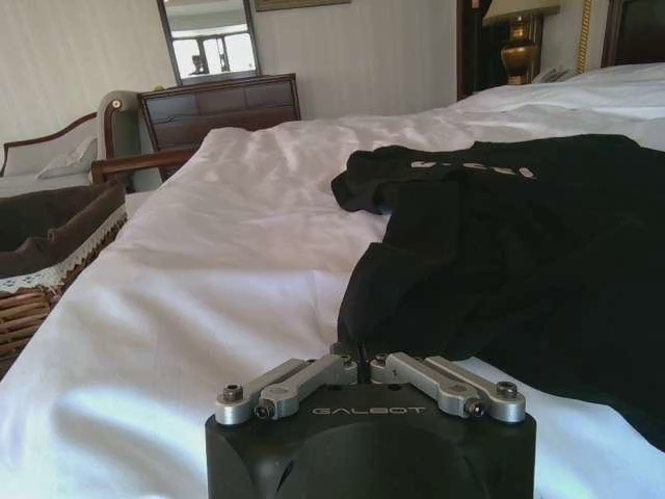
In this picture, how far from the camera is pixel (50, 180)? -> The estimated depth of pixel (50, 180) from the camera is 2.70m.
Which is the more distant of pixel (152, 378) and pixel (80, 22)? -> Comparing pixel (152, 378) with pixel (80, 22), the object at greater depth is pixel (80, 22).
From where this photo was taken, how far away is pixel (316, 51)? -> In this image, the depth of pixel (316, 51) is roughly 3.40m.
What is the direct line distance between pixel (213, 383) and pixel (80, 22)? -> The estimated distance from pixel (80, 22) to pixel (213, 383) is 3.73m.
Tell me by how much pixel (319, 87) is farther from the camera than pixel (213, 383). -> The depth gap between pixel (213, 383) and the farther pixel (319, 87) is 3.27m.
